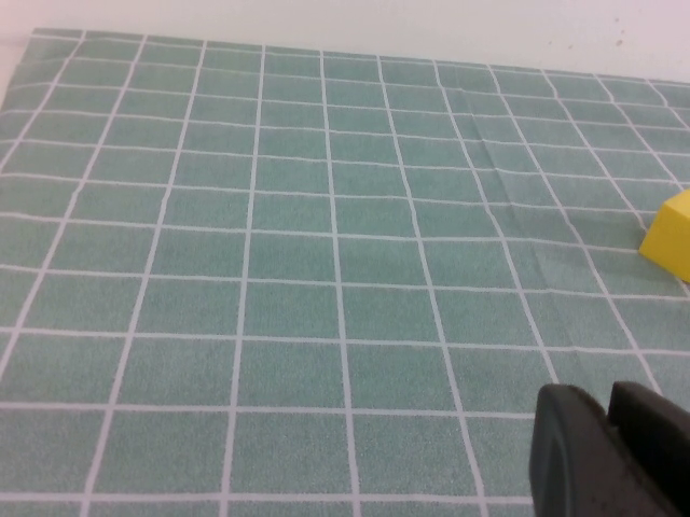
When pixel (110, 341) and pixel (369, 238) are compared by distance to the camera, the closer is pixel (110, 341).
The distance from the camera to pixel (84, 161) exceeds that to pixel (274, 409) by 0.12 metres.
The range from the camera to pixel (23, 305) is 0.29 metres.
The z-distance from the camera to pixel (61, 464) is 0.24 metres.
